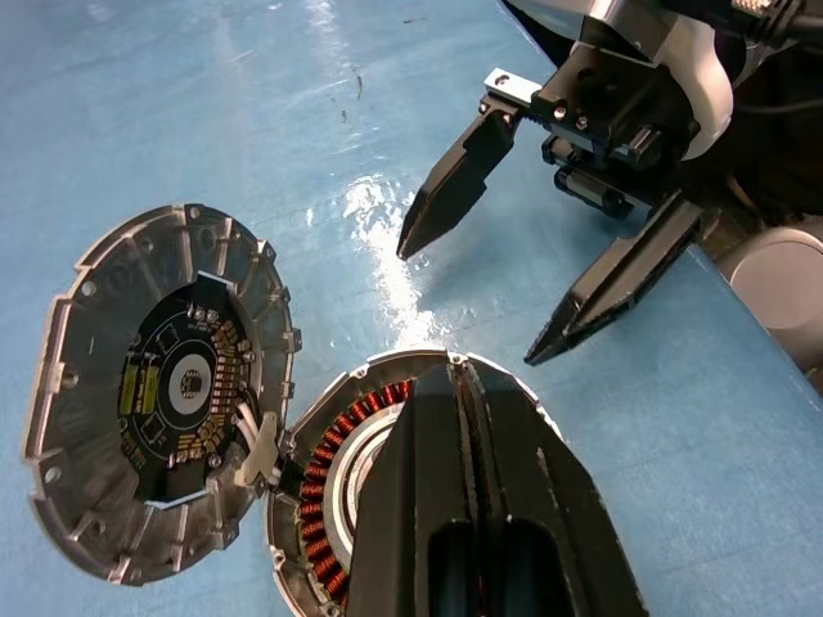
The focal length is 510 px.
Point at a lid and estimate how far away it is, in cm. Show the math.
Position in the image: (172, 341)
Opposite edges: (126, 584), (198, 204)
Apparent span = √((198 − 126)² + (584 − 204)²) = 387 px
Real span ≈ 8.5 cm
Depth = focal length × real span ÷ apparent span = 510 × 8.5 ÷ 387 = 11.2 cm
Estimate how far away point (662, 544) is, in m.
0.165
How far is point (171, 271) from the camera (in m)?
0.119
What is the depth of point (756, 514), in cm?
16.5
